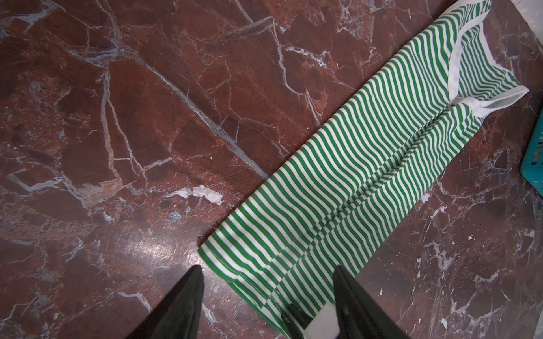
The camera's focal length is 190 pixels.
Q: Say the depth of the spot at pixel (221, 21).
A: 19.1cm
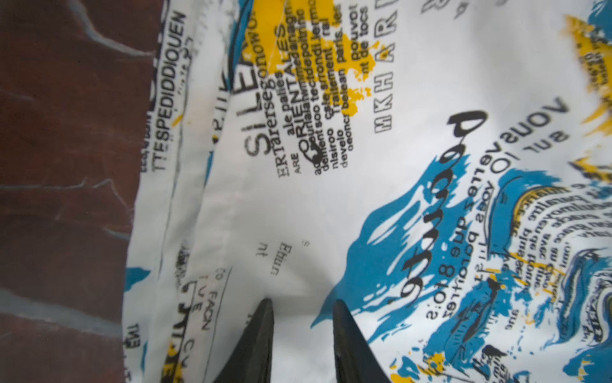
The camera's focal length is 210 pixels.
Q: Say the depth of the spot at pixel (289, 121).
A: 8.0cm
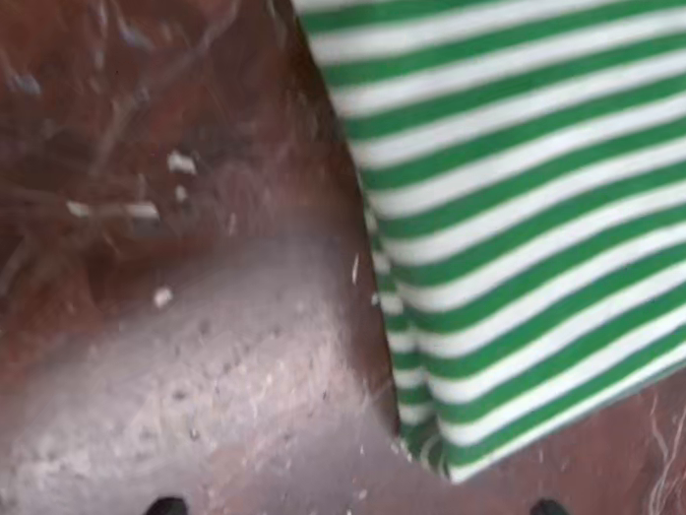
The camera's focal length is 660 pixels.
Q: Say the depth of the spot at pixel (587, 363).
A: 14.5cm
